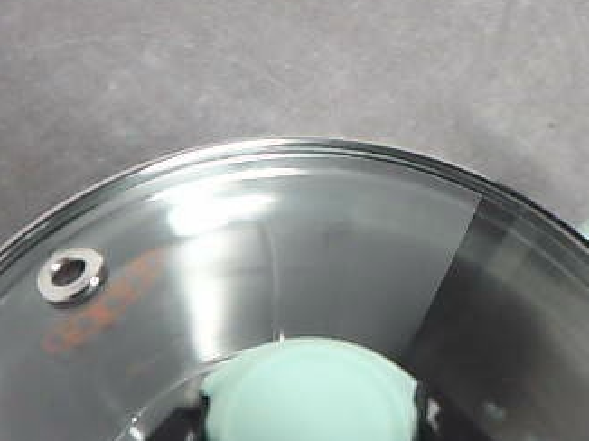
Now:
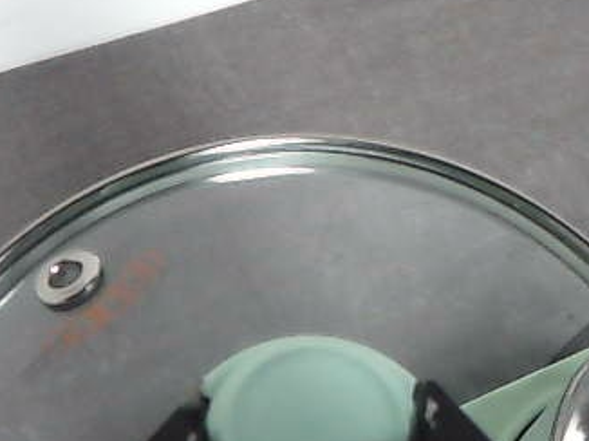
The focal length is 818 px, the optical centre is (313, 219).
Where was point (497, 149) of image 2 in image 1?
[67, 69]
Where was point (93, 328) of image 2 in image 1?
moved
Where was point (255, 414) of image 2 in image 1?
moved
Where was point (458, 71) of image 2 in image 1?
out of view
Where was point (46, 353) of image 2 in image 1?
moved
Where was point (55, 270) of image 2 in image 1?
moved
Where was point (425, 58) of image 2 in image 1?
out of view
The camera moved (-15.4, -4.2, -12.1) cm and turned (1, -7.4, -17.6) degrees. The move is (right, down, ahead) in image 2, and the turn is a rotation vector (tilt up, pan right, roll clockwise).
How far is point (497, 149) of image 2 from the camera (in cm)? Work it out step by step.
Same point in image 1: (67, 69)
Lens distortion: small
Corrected for the turn = (67, 69) rotated by (-1, 7.4, 17.6) degrees = (230, 38)
Disparity in x = 230 - 497 = -267 px
Pixels from centre = 230 - 313 = -83 px
Depth = (focal length * move right - pixels from centre * move ahead) / disparity = (818 * (-15.4) - (-83) * (-12.1)) / (-267) = (-12597.2 - 1004.3) / (-267) = -13601.5 / (-267) = 50.9 cm
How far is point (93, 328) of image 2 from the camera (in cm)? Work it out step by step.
Same point in image 1: it moved, so can't triangulate
Depth: about 16.9 cm
